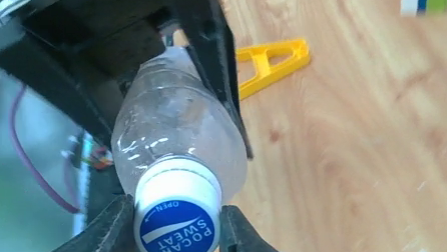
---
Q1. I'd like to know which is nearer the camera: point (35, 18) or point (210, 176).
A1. point (210, 176)

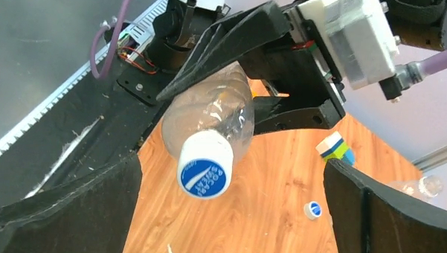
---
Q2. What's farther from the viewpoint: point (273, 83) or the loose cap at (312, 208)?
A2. loose cap at (312, 208)

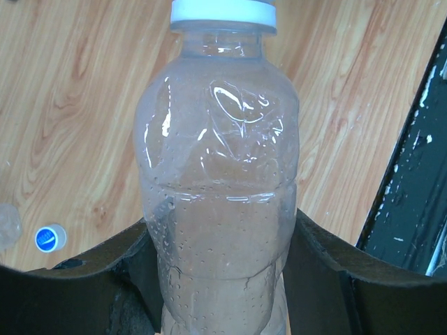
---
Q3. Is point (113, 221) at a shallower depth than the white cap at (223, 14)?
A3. No.

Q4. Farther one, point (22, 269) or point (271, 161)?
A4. point (22, 269)

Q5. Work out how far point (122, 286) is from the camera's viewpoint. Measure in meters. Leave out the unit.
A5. 0.074

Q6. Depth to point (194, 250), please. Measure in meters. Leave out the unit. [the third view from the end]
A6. 0.146

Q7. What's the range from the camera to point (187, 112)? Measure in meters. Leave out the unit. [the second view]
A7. 0.212

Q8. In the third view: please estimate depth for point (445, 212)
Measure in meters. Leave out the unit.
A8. 0.288

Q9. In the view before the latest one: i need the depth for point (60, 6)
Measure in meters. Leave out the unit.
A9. 0.528

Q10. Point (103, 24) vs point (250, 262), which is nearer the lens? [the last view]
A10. point (250, 262)

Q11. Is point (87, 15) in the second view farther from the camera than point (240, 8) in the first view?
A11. No.

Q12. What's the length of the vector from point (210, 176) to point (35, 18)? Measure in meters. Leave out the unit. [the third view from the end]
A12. 0.100

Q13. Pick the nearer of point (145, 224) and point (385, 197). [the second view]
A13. point (385, 197)

